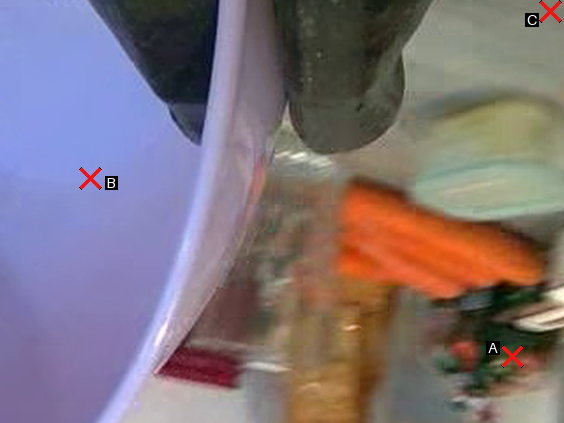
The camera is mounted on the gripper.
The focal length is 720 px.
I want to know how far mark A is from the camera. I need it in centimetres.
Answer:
65.2 centimetres
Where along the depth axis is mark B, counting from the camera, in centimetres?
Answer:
12.5 centimetres
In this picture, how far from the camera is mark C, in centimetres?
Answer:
28.7 centimetres
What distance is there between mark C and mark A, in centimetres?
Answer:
43.6 centimetres
